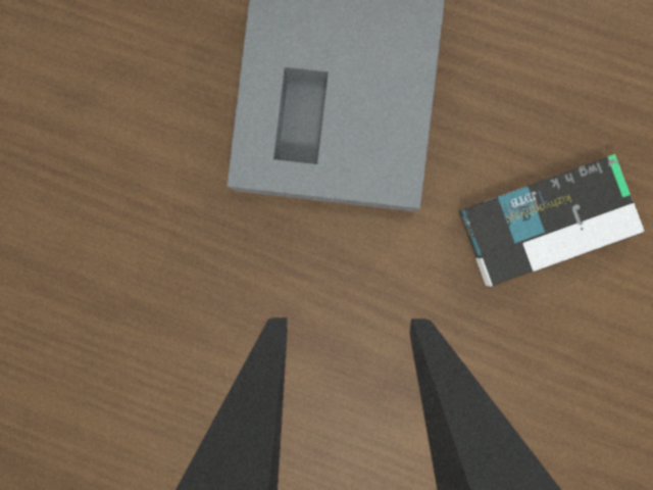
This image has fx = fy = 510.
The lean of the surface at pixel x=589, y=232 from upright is 90 deg.
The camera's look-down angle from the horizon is 88 deg.
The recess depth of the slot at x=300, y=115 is 2.2 cm.
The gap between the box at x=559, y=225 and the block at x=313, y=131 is 3.1 cm.
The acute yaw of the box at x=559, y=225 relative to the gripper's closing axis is 21 deg.
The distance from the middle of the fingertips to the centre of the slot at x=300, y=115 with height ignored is 11.3 cm.
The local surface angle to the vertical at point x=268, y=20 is 90 deg.
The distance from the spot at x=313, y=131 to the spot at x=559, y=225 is 17.9 cm.
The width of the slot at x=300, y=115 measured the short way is 2.9 cm.
